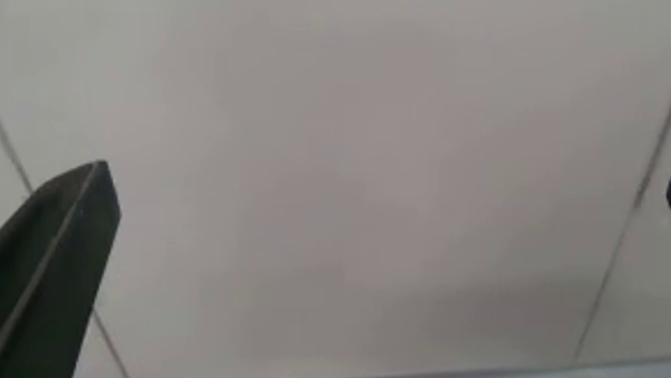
The plain cabinet door seen at (x=344, y=65) lies at a distance from the spot at pixel (x=266, y=197) of about 5 inches.
Measured point to point, the spot at pixel (x=420, y=93) and the spot at pixel (x=275, y=190) are 5 inches apart.
Seen from the camera, the plain cabinet door seen at (x=344, y=65) lies at a depth of 17 inches.
The spot at pixel (x=266, y=197) lies at roughly 20 inches from the camera.
The image puts the spot at pixel (x=646, y=286) at a depth of 24 inches.
Between the spot at pixel (x=464, y=349) and the spot at pixel (x=97, y=51), the one lying at greater depth is the spot at pixel (x=464, y=349).
